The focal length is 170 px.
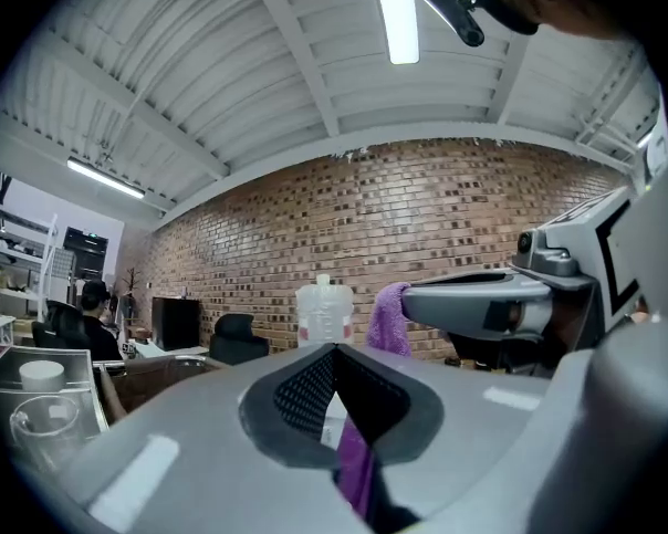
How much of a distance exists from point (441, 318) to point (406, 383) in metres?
0.050

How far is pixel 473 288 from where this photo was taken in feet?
0.258

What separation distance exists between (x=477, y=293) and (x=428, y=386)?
0.184 ft

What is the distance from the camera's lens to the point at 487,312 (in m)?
0.070

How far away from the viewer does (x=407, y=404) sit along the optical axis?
5.1cm

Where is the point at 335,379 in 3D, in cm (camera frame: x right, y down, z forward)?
(0.1, 7.5, 10.0)

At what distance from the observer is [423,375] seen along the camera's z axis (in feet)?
0.209

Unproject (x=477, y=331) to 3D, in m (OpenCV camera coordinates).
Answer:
(0.082, 0.038, 0.076)

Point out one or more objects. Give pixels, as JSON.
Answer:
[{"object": "cloth", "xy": [389, 322]}, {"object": "purple strip", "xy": [354, 474]}]

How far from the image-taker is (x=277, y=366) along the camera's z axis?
0.076m

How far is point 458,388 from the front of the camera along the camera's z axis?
5.0 cm

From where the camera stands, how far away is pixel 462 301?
0.262 feet

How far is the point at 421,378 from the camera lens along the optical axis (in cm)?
6.2
